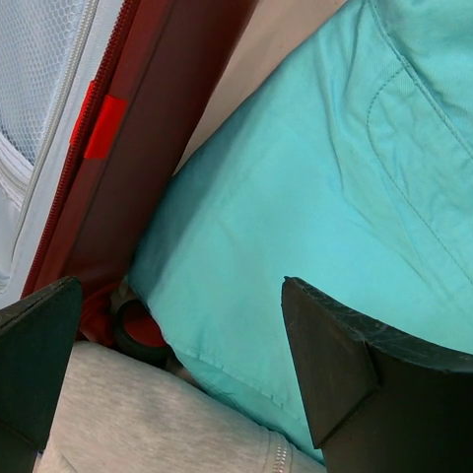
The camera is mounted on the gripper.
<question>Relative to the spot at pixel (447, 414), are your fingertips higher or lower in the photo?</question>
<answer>higher</answer>
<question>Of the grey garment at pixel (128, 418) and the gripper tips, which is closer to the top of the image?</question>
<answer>the gripper tips</answer>
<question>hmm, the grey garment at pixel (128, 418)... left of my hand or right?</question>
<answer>left</answer>
